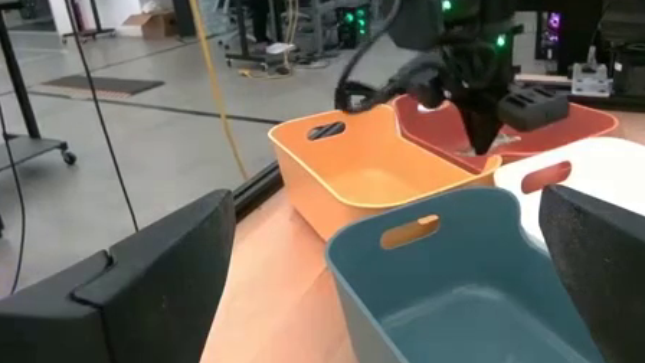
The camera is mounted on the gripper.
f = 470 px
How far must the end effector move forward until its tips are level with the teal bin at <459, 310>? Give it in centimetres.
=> 17 centimetres
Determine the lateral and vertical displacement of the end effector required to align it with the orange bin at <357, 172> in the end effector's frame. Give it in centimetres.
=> right by 1 centimetre; down by 19 centimetres
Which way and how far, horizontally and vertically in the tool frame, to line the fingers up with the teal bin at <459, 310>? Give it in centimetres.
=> right by 7 centimetres and down by 19 centimetres
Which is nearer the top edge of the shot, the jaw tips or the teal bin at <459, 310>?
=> the jaw tips
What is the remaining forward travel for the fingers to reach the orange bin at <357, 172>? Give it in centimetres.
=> 39 centimetres
